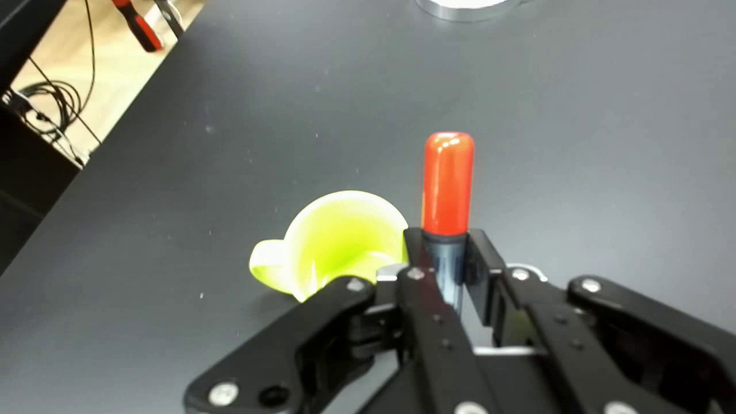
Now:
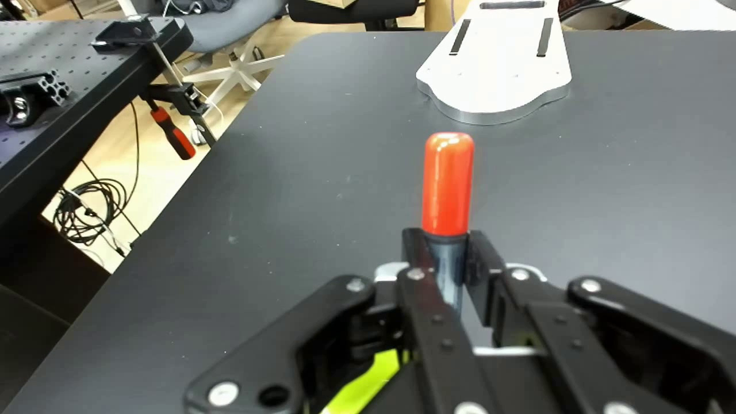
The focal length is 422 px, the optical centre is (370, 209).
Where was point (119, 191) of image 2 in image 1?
[72, 95]
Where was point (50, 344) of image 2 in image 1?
[25, 236]
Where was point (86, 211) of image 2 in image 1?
[38, 115]
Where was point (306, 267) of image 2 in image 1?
[286, 156]
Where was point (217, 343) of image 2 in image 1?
[201, 225]
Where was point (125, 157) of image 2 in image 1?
[74, 61]
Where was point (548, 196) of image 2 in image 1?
[520, 94]
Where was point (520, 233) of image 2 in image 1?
[492, 127]
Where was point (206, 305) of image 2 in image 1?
[187, 191]
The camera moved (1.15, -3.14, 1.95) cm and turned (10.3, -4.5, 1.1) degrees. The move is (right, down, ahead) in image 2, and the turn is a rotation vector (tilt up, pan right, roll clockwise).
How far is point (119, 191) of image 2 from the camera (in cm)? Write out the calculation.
Match in image 1: (72, 95)
Lens distortion: small
With the camera's turn undone = (72, 95) rotated by (-10.3, 4.5, -1.1) degrees = (126, 182)
Parallax in y = 182 - 191 = -9 px, too small to triangulate
Depth by eye ≈ 138.9 cm
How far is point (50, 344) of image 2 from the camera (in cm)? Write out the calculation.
Match in image 1: (25, 236)
Lens distortion: small
With the camera's turn undone = (25, 236) rotated by (-10.3, 4.5, -1.1) degrees = (70, 316)
Parallax in y = 316 - 344 = -28 px
Pixels from centre = 316 - 209 = 107 px
Depth = (focal length × move down - pixels from centre × move ahead) / parallax = (422 × (-3.14) - 107 × 1.95) / (-28) = (-1325.08 - 208.65) / (-28) = -1533.73 / (-28) = 54.8 cm
